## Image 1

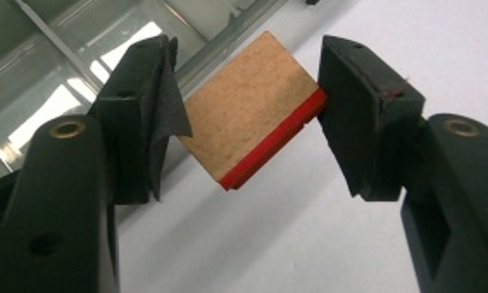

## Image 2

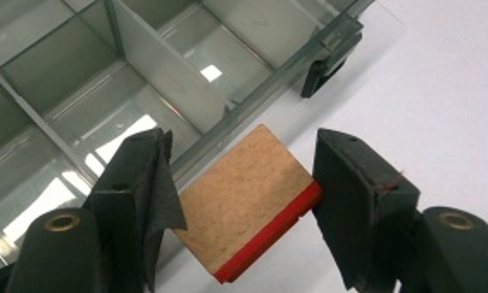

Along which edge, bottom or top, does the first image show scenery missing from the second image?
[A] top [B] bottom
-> [B]
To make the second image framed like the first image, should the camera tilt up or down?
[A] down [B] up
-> [A]
